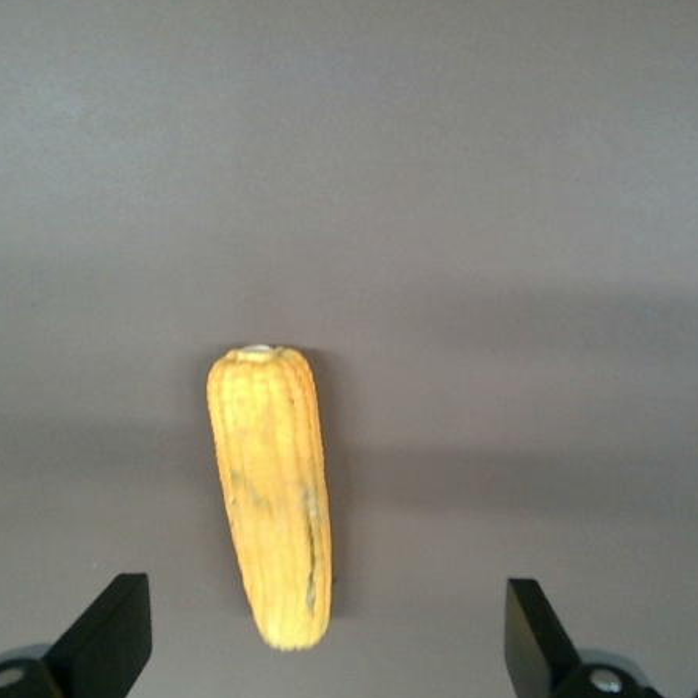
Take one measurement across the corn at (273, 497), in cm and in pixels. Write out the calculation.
Physical size ≈ 4.7 cm
Edges: (225, 504), (326, 490)
Apparent size = √((326 − 225)² + (504 − 490)²) = 102 px
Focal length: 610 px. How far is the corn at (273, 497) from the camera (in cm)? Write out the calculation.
Distance from the camera = focal length × physical size ÷ apparent size = 610 × 4.7 ÷ 102 = 28.1 cm
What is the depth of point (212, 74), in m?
0.27
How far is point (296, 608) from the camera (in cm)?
29.5
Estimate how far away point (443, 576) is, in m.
0.34
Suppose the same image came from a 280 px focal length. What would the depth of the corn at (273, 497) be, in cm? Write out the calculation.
Distance from the camera = focal length × physical size ÷ apparent size = 280 × 4.7 ÷ 102 = 12.9 cm
